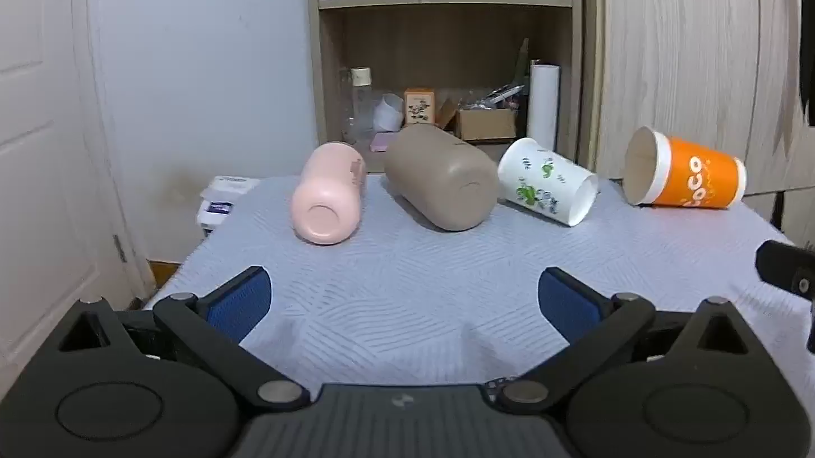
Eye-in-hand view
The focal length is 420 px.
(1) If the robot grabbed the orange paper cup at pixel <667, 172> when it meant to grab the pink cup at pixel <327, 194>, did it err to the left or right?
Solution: right
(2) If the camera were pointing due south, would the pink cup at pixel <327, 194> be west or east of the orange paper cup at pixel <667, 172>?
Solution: east
